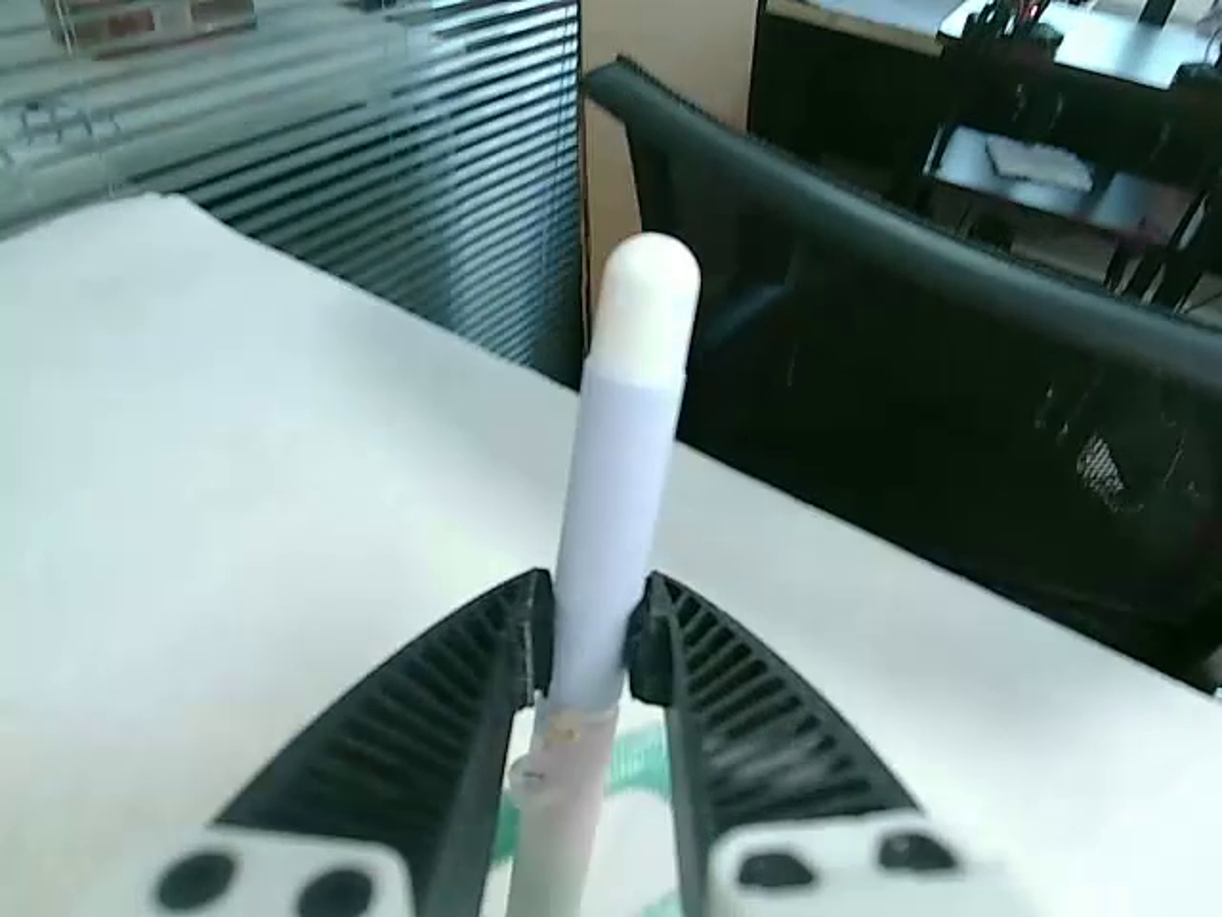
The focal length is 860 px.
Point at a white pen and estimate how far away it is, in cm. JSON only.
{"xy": [613, 461], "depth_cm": 12.3}
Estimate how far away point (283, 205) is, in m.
0.897
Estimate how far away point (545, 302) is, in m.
1.417
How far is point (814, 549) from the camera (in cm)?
48.7
